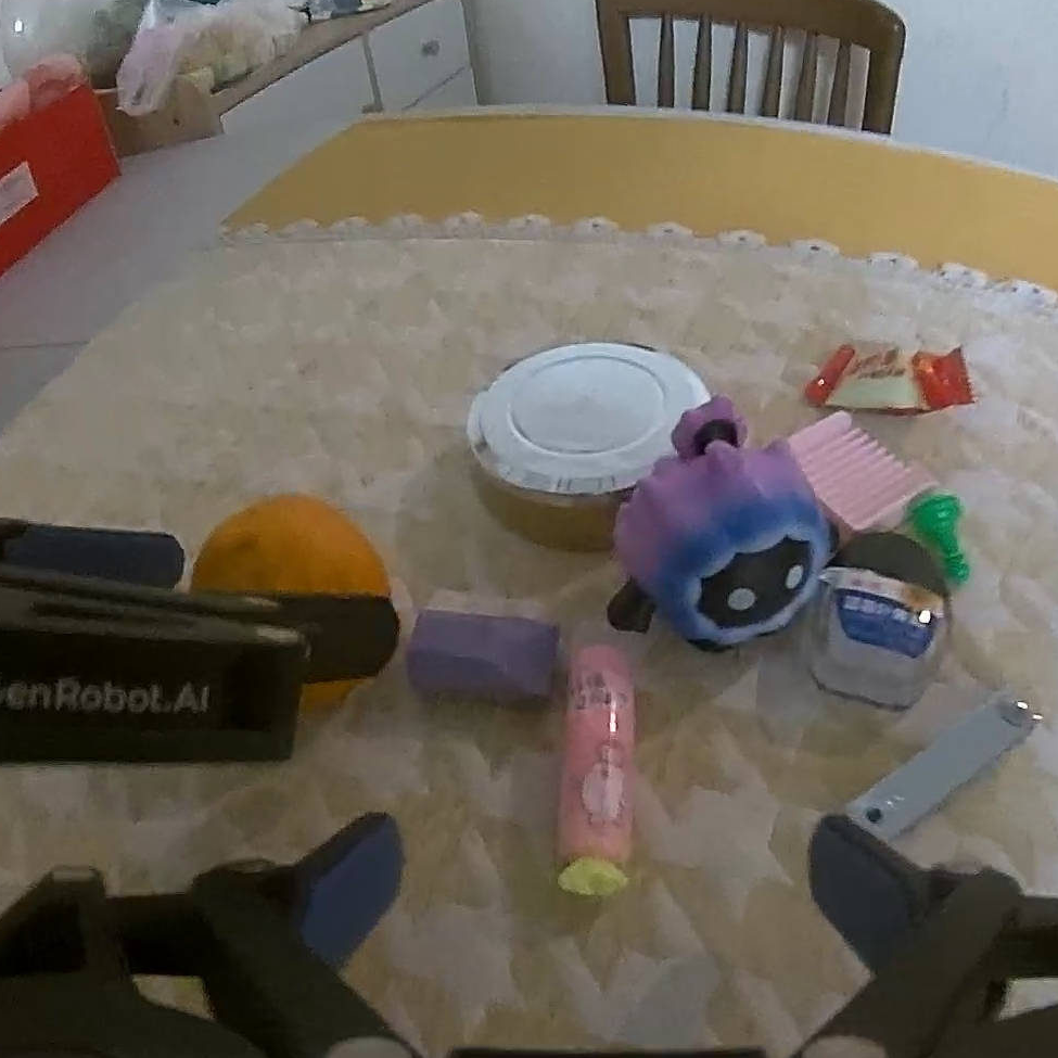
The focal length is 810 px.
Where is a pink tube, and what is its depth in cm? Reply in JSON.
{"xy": [600, 684], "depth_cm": 19.2}
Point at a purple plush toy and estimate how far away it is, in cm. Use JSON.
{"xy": [721, 537], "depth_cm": 18.0}
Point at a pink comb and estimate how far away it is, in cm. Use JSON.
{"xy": [865, 487], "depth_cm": 23.3}
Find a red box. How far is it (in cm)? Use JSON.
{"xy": [45, 165], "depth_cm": 44.9}
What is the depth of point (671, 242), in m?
0.34
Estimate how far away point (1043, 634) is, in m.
0.21
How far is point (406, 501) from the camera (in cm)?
25.3
